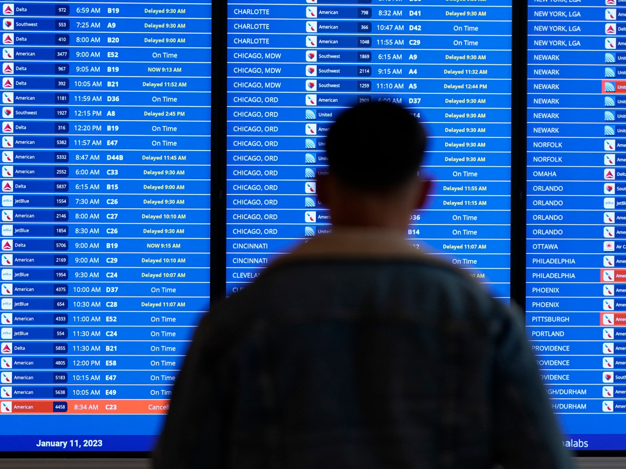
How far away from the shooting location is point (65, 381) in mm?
5001

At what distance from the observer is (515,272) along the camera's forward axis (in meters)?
5.02

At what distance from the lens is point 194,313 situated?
502cm

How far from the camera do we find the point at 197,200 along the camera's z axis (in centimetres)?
502

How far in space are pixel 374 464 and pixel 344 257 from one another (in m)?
0.30

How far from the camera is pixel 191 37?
5053 mm

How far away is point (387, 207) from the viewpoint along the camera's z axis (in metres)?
2.35

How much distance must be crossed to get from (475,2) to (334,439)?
308 cm

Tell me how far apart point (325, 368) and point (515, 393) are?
0.29m

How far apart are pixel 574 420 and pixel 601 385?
0.48 ft

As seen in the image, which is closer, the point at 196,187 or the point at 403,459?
the point at 403,459

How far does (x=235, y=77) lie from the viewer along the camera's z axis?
16.5 ft

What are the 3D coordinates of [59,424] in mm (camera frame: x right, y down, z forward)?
(-835, 628, 5015)

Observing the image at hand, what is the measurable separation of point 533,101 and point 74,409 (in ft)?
6.02

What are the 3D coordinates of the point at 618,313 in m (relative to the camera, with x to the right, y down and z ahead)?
(1.02, 0.27, 5.03)

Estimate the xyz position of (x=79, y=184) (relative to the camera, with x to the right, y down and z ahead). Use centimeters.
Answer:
(-78, -17, 504)

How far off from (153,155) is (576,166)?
142 cm

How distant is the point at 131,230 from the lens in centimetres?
503

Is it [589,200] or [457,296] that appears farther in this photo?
[589,200]

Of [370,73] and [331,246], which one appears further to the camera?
[370,73]

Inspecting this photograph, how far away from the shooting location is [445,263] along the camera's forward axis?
2.26 metres
